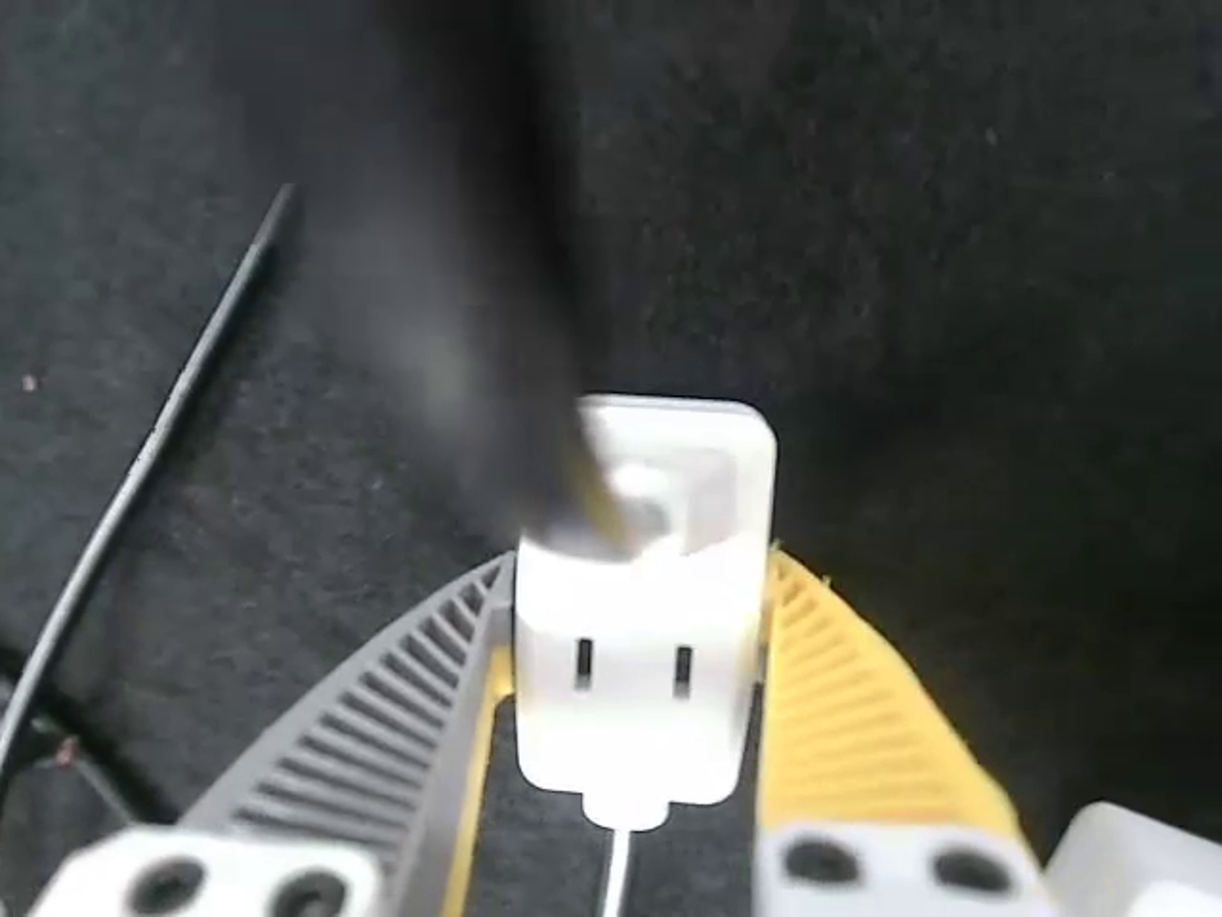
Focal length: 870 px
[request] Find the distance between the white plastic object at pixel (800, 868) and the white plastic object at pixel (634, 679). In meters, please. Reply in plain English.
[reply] My estimate is 0.040 m.
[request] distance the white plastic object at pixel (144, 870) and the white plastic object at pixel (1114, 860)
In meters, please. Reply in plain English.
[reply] About 0.112 m, straight-line.
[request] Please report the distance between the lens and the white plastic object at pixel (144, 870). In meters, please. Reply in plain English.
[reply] 0.070 m from the camera.
